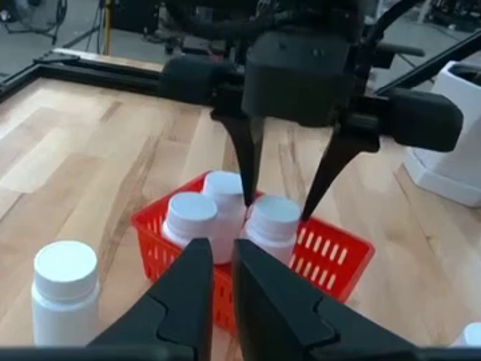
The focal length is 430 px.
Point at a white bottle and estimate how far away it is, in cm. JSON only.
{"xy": [66, 286], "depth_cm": 23.7}
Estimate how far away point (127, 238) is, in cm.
38.4
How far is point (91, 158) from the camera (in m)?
0.501
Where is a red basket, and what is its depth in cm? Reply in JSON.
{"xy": [333, 253], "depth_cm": 34.1}
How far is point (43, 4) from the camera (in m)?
3.951
